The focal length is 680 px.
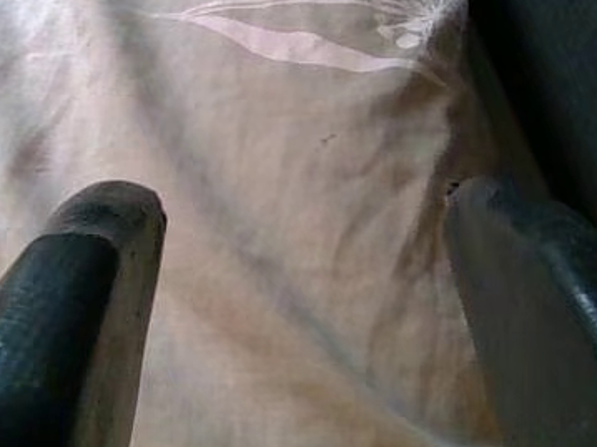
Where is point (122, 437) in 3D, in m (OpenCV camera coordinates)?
(-0.020, 0.025, 0.079)

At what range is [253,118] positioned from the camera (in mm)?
247

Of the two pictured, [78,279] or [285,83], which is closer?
[78,279]

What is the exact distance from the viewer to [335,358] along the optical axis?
0.204 m

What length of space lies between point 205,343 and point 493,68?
29.7cm

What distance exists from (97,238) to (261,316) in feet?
0.448

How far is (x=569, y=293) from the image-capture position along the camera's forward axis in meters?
0.068

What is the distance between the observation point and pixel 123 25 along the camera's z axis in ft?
0.894

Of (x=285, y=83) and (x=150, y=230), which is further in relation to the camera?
(x=285, y=83)

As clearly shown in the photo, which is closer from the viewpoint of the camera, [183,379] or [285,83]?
[183,379]

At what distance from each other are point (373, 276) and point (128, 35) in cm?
14.3

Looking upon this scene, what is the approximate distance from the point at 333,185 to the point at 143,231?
146 mm

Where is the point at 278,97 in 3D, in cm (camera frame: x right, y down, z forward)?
(-0.8, -4.8, 25.2)

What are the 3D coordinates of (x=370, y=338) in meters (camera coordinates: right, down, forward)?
(0.022, 0.035, 0.208)

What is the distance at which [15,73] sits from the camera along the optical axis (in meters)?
0.262

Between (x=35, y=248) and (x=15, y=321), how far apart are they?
0.043 ft

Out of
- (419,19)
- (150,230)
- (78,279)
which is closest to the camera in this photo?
(78,279)

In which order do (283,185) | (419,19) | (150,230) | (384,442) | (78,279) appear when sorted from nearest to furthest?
1. (78,279)
2. (150,230)
3. (384,442)
4. (283,185)
5. (419,19)

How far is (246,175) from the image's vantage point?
0.769 feet

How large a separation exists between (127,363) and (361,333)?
0.444ft

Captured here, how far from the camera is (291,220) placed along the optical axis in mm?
226

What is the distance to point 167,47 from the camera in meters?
0.267

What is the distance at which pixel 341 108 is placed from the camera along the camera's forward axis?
0.818 ft
